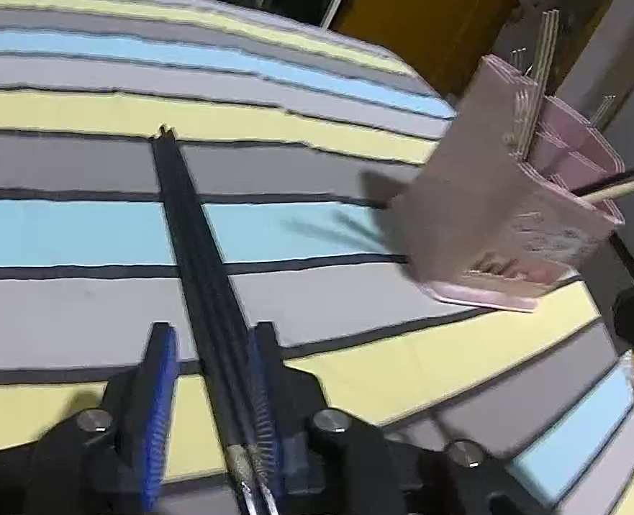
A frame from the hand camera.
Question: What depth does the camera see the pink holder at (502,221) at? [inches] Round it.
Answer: 10in

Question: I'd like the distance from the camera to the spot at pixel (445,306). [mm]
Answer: 295mm

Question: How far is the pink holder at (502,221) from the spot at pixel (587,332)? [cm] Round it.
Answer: 23cm

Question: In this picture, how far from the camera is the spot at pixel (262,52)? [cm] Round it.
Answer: 42cm

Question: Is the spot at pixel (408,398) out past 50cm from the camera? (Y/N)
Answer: N

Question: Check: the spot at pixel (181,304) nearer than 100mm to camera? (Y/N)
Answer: N

